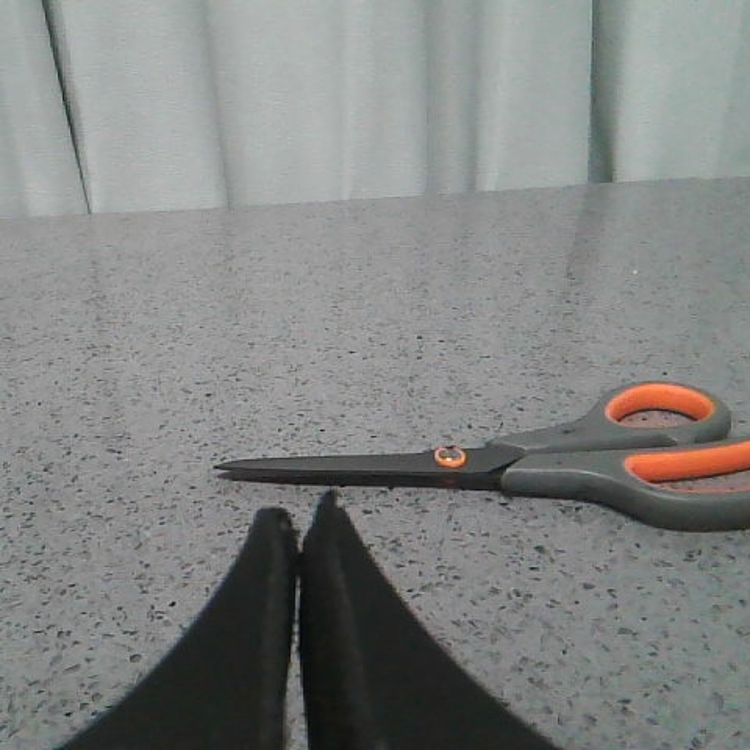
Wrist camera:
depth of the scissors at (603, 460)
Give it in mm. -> Looks like 257 millimeters.
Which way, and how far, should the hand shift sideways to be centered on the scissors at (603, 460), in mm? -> About 103 millimeters right, I think.
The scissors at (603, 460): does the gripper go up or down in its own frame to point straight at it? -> It's down in the gripper's frame.
